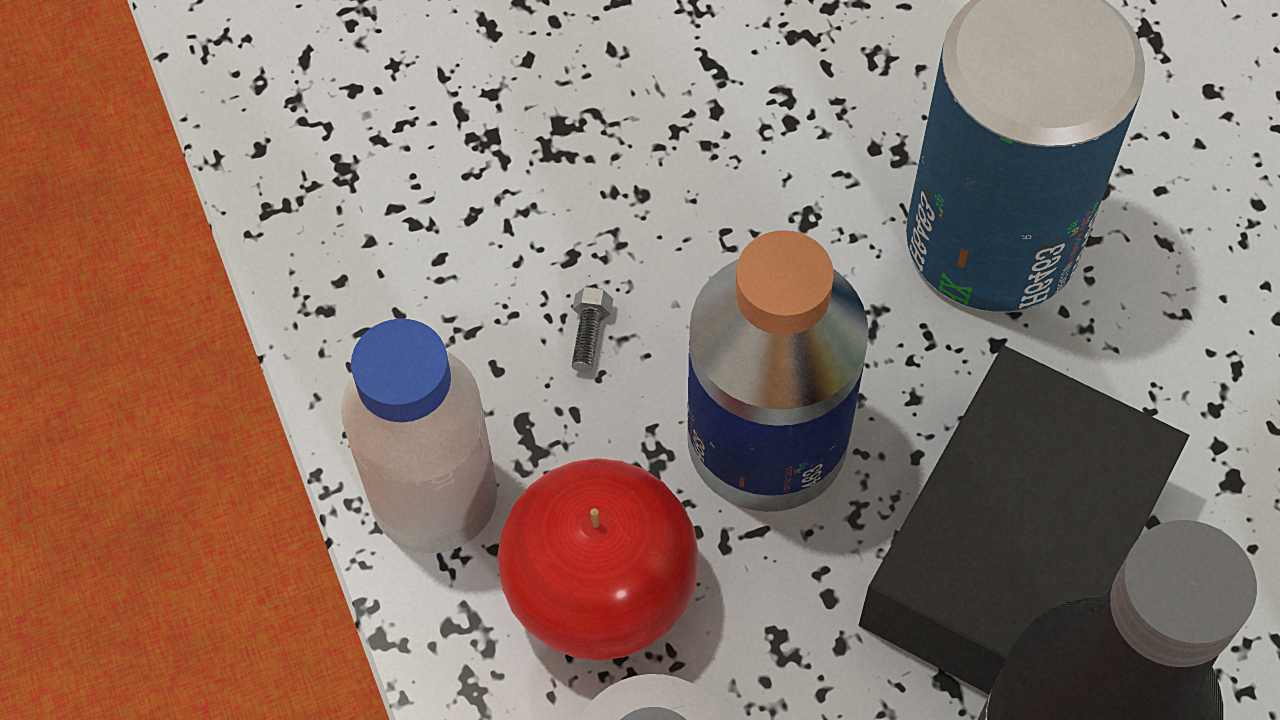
The distance between the lens and the can near (x=1020, y=147) is 655 mm.
The bottle near (x=774, y=373) appears at a camera distance of 641 mm.
The z-distance from the camera to the bolt near (x=589, y=324) is 748 mm.
Along the camera's viewing axis, the box near (x=1018, y=517) is 678 mm out.
Pixel (x=972, y=505) appears at a camera distance of 680 mm.
The segment joining the box near (x=1018, y=517) and the bottle near (x=774, y=373) has a length of 103 mm.
